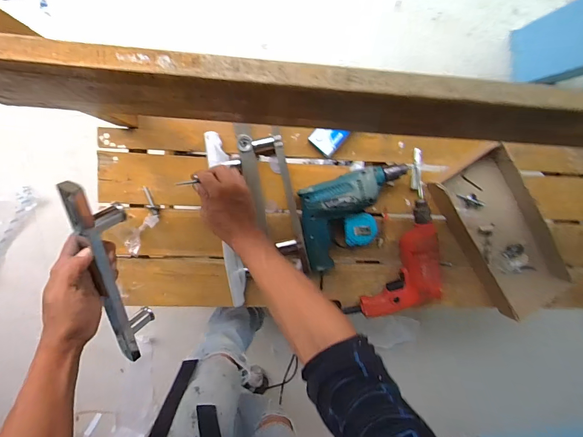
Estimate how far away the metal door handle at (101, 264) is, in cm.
47.2
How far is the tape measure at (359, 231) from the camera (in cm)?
67.5
